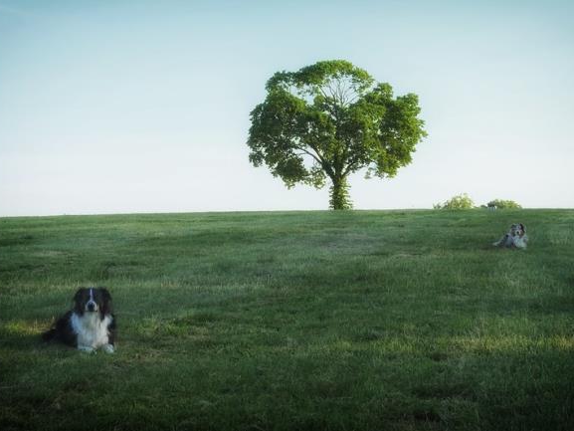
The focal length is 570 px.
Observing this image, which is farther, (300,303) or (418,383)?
(300,303)

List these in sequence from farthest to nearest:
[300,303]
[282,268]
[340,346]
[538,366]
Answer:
[282,268] → [300,303] → [340,346] → [538,366]

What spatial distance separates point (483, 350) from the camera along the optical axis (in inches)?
345

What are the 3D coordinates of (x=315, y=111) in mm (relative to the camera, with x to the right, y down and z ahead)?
(2542, -9113, 49786)

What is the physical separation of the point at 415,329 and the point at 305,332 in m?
1.98

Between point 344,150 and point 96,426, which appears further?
point 344,150

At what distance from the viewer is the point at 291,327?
10.7 meters

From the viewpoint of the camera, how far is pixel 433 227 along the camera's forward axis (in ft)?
94.2

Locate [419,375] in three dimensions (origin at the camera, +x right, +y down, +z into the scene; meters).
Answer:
(1.80, 2.18, 7.67)

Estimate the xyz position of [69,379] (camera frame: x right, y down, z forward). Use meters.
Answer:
(-3.04, 2.29, 7.92)

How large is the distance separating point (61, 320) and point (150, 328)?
5.28 ft

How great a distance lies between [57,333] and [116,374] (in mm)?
2576

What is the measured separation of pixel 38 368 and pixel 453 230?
71.9 feet

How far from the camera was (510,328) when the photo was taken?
997cm

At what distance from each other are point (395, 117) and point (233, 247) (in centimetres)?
3353

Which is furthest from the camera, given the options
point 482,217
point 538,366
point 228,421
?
point 482,217

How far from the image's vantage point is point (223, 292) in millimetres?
14371

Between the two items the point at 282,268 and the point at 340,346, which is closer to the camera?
the point at 340,346

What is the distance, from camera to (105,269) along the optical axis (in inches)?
708

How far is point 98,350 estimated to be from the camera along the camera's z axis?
938 cm

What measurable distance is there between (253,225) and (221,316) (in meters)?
20.5

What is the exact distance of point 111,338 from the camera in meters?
9.74

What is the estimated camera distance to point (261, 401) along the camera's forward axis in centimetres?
694
